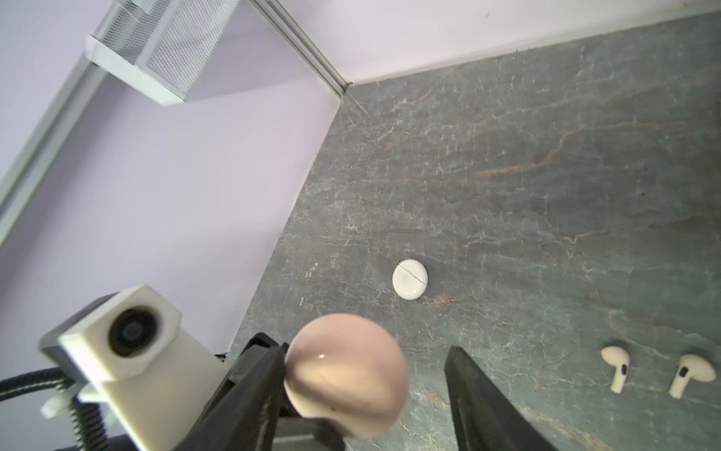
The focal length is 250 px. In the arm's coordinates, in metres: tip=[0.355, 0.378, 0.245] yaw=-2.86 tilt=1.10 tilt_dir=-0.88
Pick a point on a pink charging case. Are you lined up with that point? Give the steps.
Pink charging case: pixel (347, 375)
Where the gripper would land, going straight down: (361, 361)
Offset right in the picture: about -0.001 m
Offset up in the picture: about -0.004 m
Picture right, in the arm's axes = (cos(yaw), sin(yaw)) = (cos(-2.86), sin(-2.86)) = (-0.961, -0.278)
Picture up, in the arm's axes = (-sin(yaw), cos(yaw)) = (0.278, -0.961)
Move = offset right * picture right + offset up * picture up = -0.001 * (-0.961, -0.278) + (-0.004) * (0.278, -0.961) = (0.000, 0.004) m
Target = tip + move = (0.355, 0.378) + (0.000, 0.004) = (0.355, 0.382) m
Distance to move = sqrt(0.000^2 + 0.004^2) = 0.004 m
Lined up (within 0.02 m)? 0.004 < 0.02, so yes
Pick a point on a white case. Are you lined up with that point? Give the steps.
White case: pixel (409, 279)
Where the gripper would land, going straight down: (361, 361)
Offset right in the picture: about -0.088 m (as if seen from straight overhead; perspective puts the point's pixel right of the landing spot)
Offset up in the picture: about 0.090 m
Picture right, in the arm's axes = (cos(yaw), sin(yaw)) = (cos(-2.86), sin(-2.86)) = (-0.961, -0.278)
Picture up, in the arm's axes = (-sin(yaw), cos(yaw)) = (0.278, -0.961)
Move = offset right * picture right + offset up * picture up = -0.088 * (-0.961, -0.278) + 0.090 * (0.278, -0.961) = (0.110, -0.062) m
Target = tip + move = (0.355, 0.378) + (0.110, -0.062) = (0.465, 0.316) m
Distance to move = sqrt(0.110^2 + (-0.062)^2) = 0.126 m
Lined up (within 0.02 m)? 0.126 >= 0.02, so no
